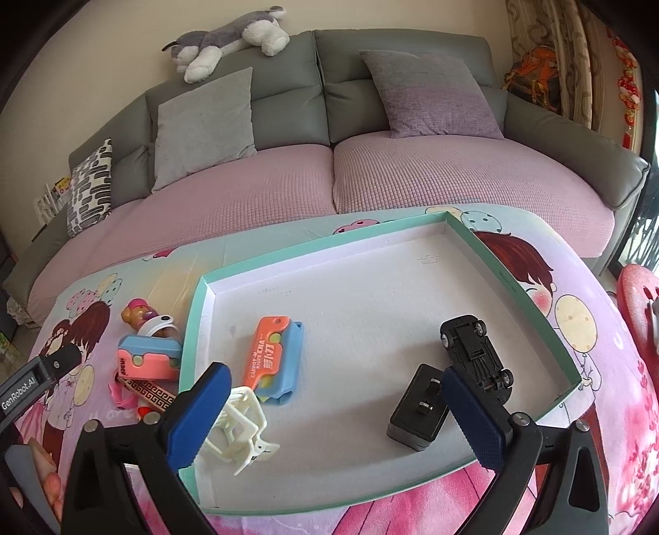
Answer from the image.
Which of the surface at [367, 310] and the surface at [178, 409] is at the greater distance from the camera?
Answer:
The surface at [367, 310].
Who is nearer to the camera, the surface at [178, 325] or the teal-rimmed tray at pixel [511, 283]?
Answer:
The teal-rimmed tray at pixel [511, 283].
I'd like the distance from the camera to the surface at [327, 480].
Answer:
5.2 inches.
